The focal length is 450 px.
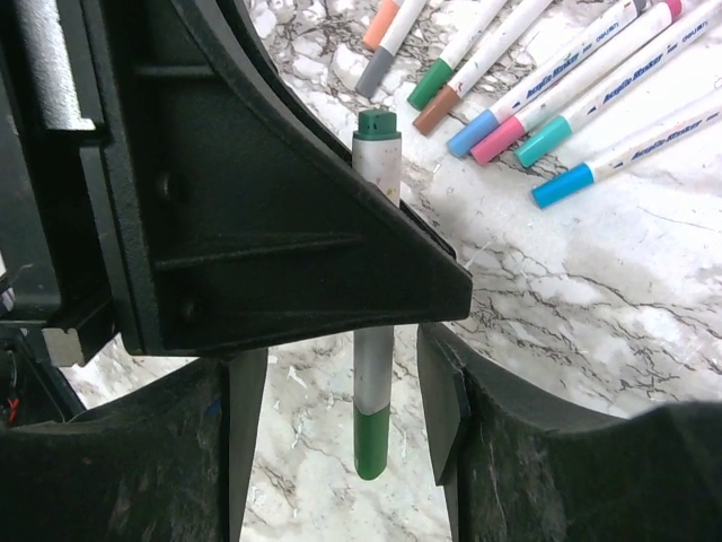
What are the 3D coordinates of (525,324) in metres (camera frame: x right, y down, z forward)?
(0.091, 0.029, 0.249)

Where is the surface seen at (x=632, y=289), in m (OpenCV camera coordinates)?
(0.140, 0.009, 0.228)

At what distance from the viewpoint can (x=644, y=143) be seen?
0.222m

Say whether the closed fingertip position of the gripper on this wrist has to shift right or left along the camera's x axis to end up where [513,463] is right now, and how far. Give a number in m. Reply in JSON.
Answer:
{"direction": "right", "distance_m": 0.027}

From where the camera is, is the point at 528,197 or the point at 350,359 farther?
the point at 350,359

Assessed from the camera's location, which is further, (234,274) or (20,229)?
(234,274)

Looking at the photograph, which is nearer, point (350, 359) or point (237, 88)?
point (237, 88)

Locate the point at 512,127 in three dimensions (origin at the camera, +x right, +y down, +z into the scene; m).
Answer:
(0.084, -0.082, 0.248)

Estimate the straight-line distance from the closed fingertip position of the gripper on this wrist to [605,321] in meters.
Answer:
0.158

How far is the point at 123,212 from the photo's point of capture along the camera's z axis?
90 millimetres

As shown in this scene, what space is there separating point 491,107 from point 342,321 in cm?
19.0

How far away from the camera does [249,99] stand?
0.089 meters

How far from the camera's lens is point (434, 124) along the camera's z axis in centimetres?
27.2

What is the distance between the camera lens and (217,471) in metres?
0.093

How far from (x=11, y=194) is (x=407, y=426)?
0.784 feet

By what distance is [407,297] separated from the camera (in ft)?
0.394

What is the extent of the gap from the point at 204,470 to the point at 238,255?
1.81 inches

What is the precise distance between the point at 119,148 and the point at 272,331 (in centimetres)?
5.4

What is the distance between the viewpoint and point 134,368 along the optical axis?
37.2cm

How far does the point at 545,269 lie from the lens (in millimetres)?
246

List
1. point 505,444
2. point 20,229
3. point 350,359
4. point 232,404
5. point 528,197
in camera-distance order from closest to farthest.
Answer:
point 505,444, point 20,229, point 232,404, point 528,197, point 350,359

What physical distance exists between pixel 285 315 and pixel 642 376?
0.654 ft

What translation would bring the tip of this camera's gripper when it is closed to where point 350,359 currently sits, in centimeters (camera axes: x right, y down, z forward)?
(-0.2, 3.8, 14.2)

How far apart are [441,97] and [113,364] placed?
343 millimetres

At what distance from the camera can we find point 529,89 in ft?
0.807

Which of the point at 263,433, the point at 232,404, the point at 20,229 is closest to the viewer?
the point at 20,229

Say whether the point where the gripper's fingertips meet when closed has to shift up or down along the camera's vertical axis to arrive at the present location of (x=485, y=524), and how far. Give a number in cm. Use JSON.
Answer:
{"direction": "down", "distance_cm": 2.6}
